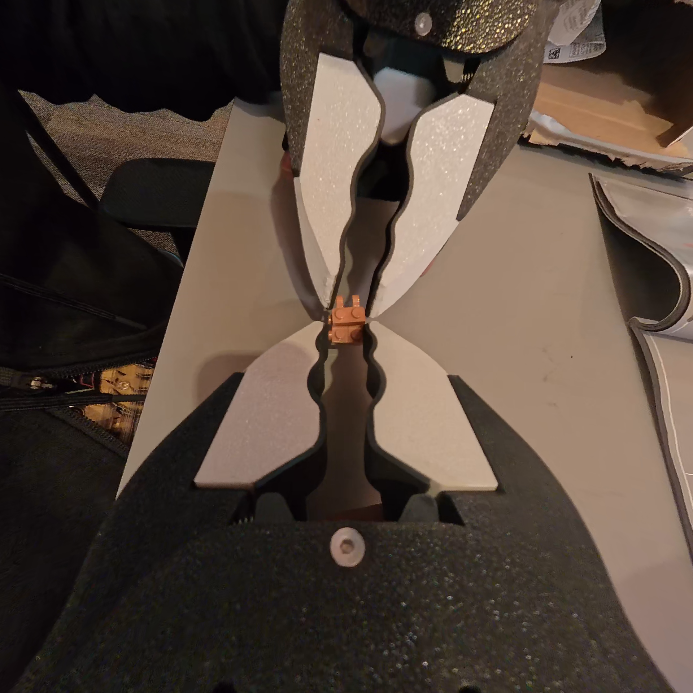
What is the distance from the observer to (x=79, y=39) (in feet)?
0.65

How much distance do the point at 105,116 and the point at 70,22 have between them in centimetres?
158.3

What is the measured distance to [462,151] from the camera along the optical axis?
4.40 inches

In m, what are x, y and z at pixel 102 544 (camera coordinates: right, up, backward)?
(-0.044, -0.036, -0.053)

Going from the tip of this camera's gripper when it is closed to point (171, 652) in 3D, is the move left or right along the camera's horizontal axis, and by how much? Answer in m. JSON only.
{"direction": "left", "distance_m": 0.023}

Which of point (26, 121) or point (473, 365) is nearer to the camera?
point (473, 365)

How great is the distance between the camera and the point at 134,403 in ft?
0.58

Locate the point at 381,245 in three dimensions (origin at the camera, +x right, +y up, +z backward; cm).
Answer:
(2.4, 6.8, -19.7)

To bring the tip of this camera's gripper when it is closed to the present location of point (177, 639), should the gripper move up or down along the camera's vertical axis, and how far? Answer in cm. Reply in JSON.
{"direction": "down", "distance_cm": 5.0}

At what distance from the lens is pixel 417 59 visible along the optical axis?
109 mm

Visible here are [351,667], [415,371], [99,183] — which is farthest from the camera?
[99,183]

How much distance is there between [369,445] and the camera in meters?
0.07

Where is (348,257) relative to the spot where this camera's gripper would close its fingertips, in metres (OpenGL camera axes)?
(0.001, 0.048, -0.045)

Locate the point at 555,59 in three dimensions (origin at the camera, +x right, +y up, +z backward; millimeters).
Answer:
(226, 310, -314)

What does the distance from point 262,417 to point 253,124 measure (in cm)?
23.6

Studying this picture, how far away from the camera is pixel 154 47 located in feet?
0.65

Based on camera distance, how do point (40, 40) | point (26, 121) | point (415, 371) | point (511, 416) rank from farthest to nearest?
point (26, 121)
point (40, 40)
point (511, 416)
point (415, 371)

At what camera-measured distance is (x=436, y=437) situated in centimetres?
7.4

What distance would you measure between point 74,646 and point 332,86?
0.16 meters

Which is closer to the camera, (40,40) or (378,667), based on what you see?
(378,667)

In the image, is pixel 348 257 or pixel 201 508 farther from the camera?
pixel 348 257

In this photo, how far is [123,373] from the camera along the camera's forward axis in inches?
7.06

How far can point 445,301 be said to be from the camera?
19.0 centimetres

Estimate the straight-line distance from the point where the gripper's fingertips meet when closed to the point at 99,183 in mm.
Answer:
1496

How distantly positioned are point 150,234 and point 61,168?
41.3 cm

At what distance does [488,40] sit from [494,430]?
0.13 m

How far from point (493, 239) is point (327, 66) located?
0.16m
